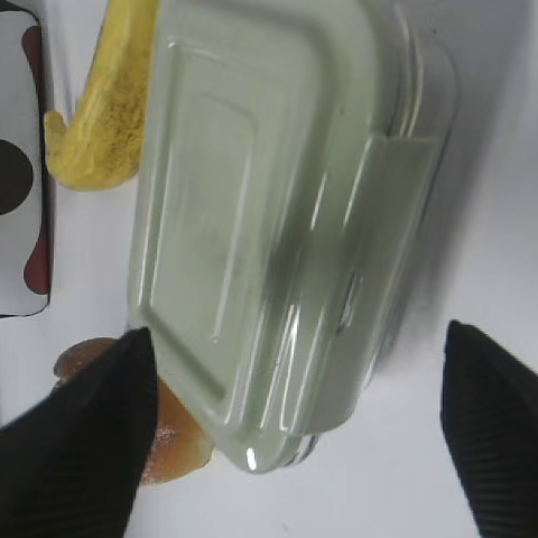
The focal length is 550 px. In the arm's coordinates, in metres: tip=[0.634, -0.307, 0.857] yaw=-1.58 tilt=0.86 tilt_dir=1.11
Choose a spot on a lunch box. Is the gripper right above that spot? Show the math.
Lunch box: at (279, 224)
Going straight down, the gripper lands at: (462, 315)
Offset right in the picture ≈ -0.018 m
Offset up in the picture ≈ 0.030 m
Picture right, in the arm's axes = (cos(yaw), sin(yaw)) = (cos(-1.58), sin(-1.58)) = (-0.009, -1.000)
Picture up, in the arm's axes = (-sin(yaw), cos(yaw)) = (1.000, -0.009)
Move = offset right × picture right + offset up × picture up = -0.018 × (-0.009, -1.000) + 0.030 × (1.000, -0.009) = (0.030, 0.018) m
Target = tip + move = (0.634, -0.307) + (0.030, 0.018) = (0.664, -0.289) m
Distance to move = √(0.030² + 0.018²) = 0.035 m
Lined up (within 0.02 m)? 0.035 ≥ 0.02, so no
